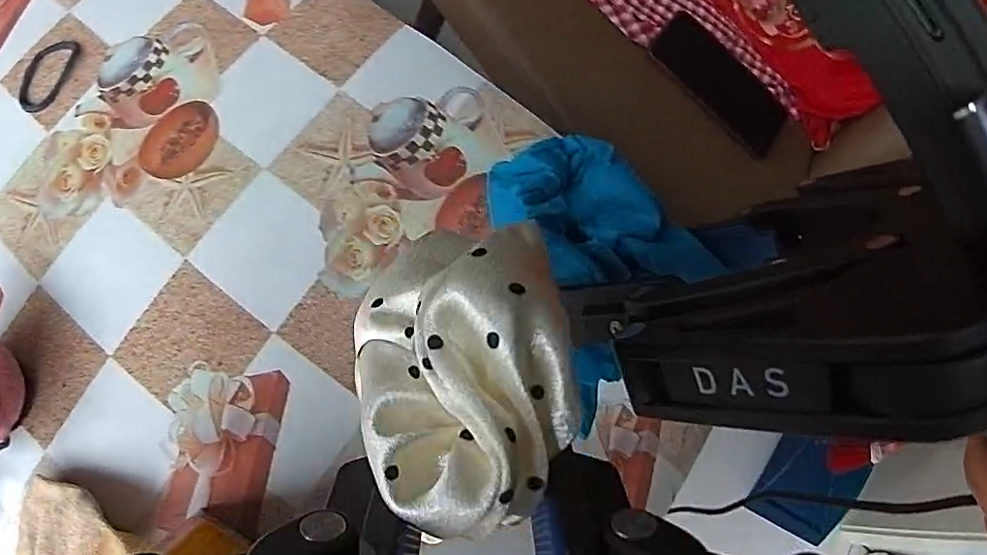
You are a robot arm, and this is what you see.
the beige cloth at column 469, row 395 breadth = 1.3 inches
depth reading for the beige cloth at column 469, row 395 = 3.4 inches
